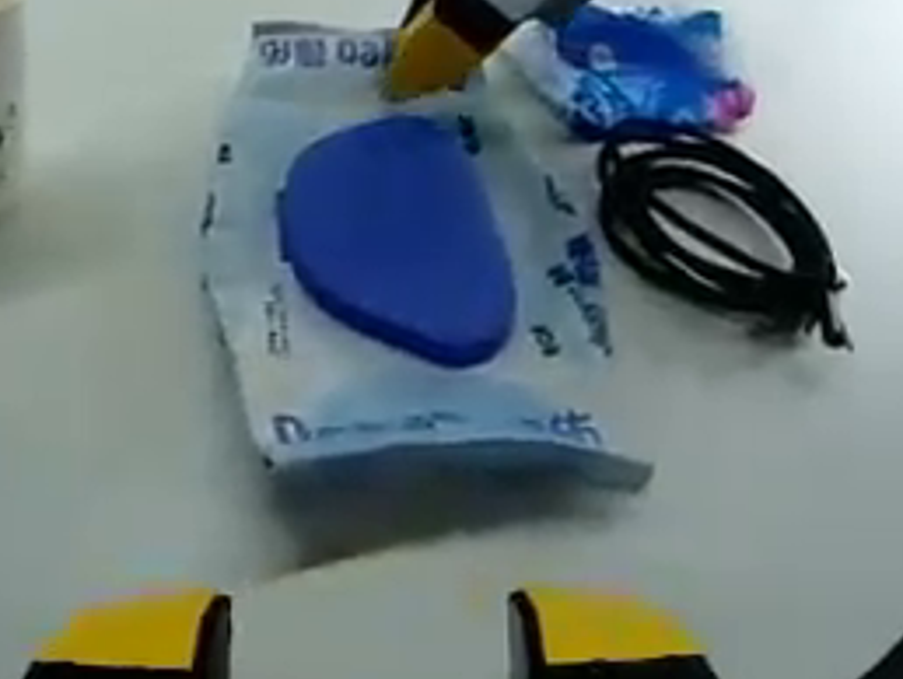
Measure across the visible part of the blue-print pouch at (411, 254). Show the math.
True span: about 13.4 cm
Opposite edges: (203, 246), (599, 262)
Span in the image = sqrt((599 - 203)^2 + (262 - 246)^2) = 396 px
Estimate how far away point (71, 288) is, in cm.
22.1
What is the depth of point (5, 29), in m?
0.190
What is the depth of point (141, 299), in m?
0.222
